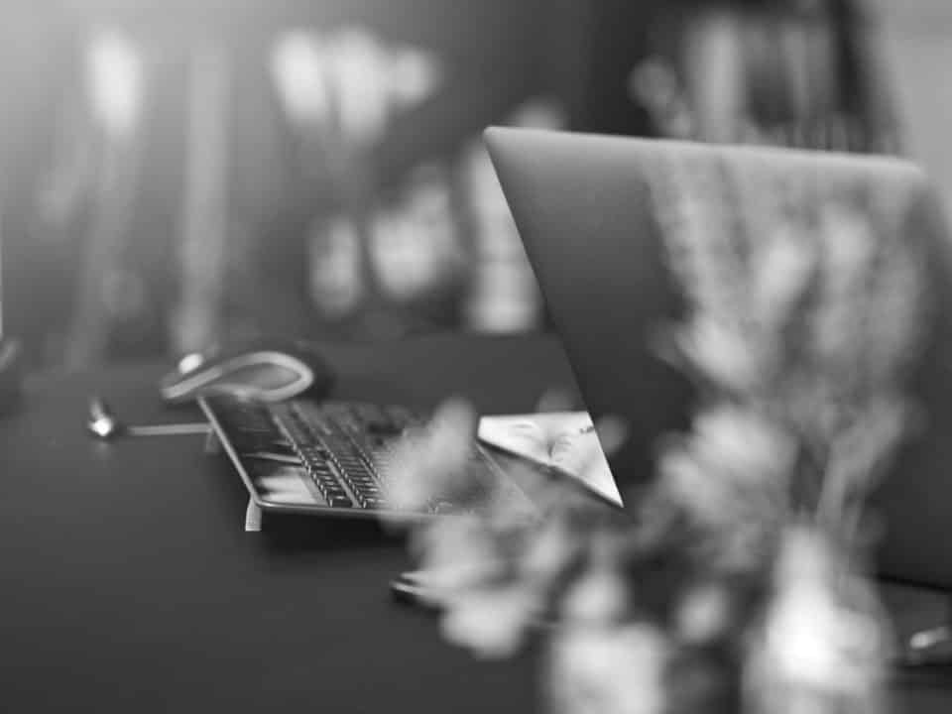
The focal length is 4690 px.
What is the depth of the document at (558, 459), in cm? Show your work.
Opposite edges: (477, 433), (613, 473)
Actual size ~ 8.1 cm
Size in pixels = sqrt((613 - 477)**2 + (473 - 433)**2) = 142 px
Depth = focal length * actual size / size in pixels = 4690 * 8.1 / 142 = 267.5 cm
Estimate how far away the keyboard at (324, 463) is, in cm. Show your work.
Opposite edges: (197, 402), (424, 418)
Actual size ~ 13.0 cm
Size in pixels = sqrt((424 - 197)**2 + (418 - 402)**2) = 228 px
Depth = focal length * actual size / size in pixels = 4690 * 13.0 / 228 = 267.4 cm
